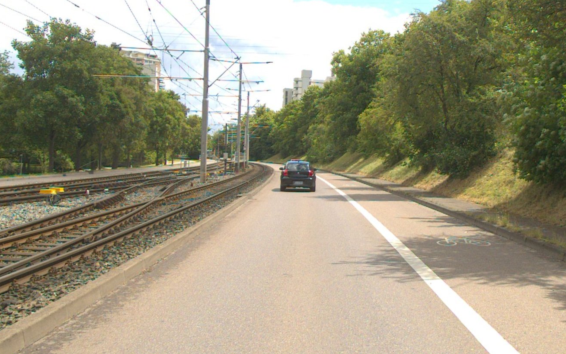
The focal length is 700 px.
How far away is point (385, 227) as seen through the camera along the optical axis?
1619 centimetres

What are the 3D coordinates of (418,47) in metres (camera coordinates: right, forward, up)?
(5.90, 29.94, 5.37)

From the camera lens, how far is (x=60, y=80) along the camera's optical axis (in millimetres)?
50448

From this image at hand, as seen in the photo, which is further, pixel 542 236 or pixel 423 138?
pixel 423 138

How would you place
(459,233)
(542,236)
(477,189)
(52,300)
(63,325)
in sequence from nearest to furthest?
(63,325) → (52,300) → (542,236) → (459,233) → (477,189)

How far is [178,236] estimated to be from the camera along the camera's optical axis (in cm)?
1278

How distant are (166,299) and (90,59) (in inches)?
1855

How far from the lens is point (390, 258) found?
11215mm

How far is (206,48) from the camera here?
41555 mm

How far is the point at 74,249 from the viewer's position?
38.4ft

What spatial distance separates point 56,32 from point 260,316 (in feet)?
160

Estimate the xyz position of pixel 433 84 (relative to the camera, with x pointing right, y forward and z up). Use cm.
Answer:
(633, 2906, 371)

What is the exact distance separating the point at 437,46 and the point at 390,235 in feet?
52.9

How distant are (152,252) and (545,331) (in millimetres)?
6108

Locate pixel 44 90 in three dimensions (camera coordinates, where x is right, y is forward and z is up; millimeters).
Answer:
(-16522, 49904, 5780)

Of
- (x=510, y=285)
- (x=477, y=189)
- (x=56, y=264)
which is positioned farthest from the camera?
(x=477, y=189)

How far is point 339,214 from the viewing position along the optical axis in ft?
66.0

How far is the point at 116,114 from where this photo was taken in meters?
57.5

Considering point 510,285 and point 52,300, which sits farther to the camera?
point 510,285

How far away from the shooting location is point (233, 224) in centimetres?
1666

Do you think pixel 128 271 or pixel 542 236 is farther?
pixel 542 236

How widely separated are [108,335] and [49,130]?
4562 centimetres

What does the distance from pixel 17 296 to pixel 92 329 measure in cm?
193
